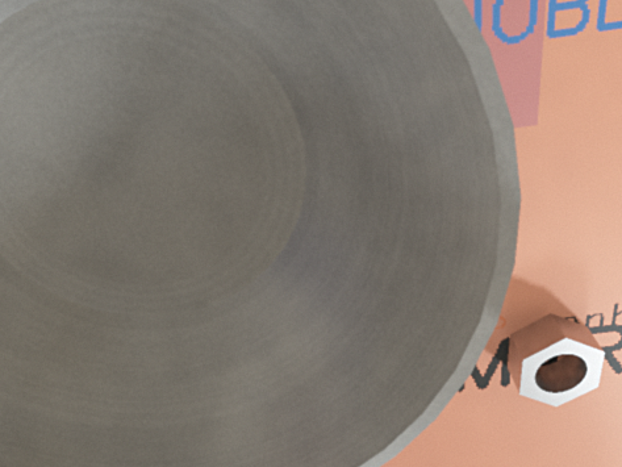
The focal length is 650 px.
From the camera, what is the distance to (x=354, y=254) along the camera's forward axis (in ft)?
0.442

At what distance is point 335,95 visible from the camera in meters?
0.121

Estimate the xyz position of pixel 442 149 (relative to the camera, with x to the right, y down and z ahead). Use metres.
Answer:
(0.021, -0.014, 0.108)

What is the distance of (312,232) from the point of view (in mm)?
140

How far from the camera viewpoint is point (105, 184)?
13.6 cm

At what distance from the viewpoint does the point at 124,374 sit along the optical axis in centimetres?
14.9

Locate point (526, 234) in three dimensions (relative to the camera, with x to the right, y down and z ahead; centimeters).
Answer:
(5.0, 0.0, 15.2)

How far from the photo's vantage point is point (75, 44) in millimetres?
121

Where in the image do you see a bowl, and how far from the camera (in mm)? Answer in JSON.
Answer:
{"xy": [116, 212], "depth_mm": 139}

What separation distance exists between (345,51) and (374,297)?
0.161 ft

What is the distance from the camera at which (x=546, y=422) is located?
0.183m

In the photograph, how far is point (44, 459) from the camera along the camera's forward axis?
13.8 centimetres

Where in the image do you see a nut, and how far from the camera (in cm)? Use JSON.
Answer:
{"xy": [560, 372], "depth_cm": 16.8}

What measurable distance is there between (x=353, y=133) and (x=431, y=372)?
4.7 centimetres
